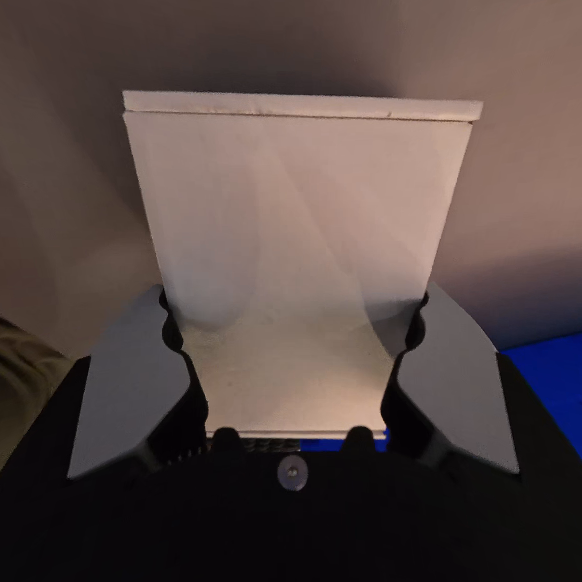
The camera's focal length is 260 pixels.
Input: Depth reading at the spot at pixel (494,170) (centimetres)? Round it.
Output: 13
Input: Depth reading at the spot at pixel (257,448) (centimetres)? Round it.
Output: 26
Input: Depth reading at the spot at pixel (428,352) (centimetres)? Round it.
Output: 8
Input: Depth reading at the spot at pixel (510,258) (centimetres)? Round it.
Output: 16
Input: Depth reading at the spot at pixel (2,132) (centimetres)? Round it.
Output: 14
Input: Depth reading at the spot at pixel (155,195) (centimetres)? Round it.
Output: 9
Input: From this vantage point, how far off is the spot at pixel (291,99) (centimetres)? Round it.
Output: 7
Input: I want to know how far the spot at pixel (510,258) is from the spot at pixel (291,99). Use centimetres. Round it.
Output: 16
